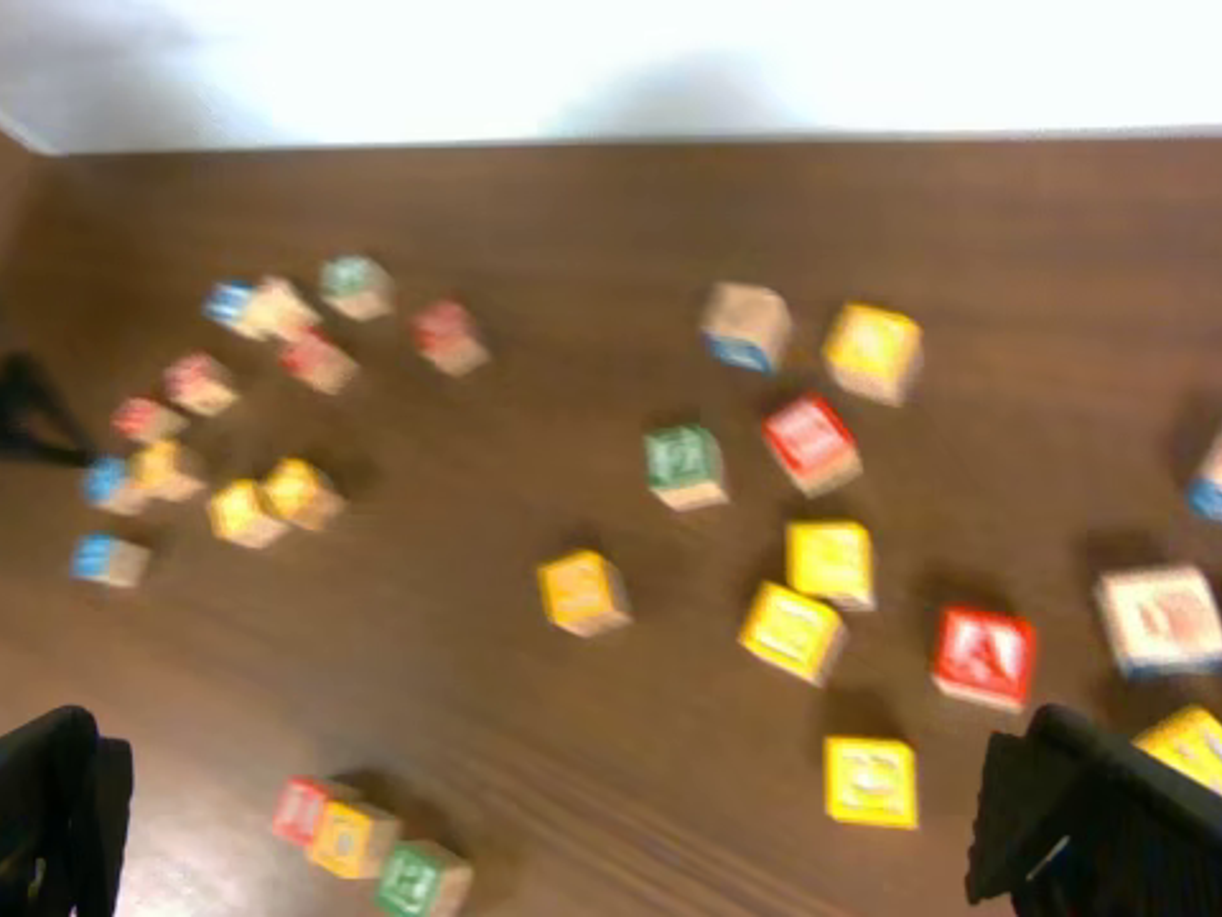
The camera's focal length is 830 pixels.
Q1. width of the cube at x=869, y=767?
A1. 3.2 centimetres

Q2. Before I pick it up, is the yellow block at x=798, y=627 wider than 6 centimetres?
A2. No

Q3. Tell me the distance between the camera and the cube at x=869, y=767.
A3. 32.2 centimetres

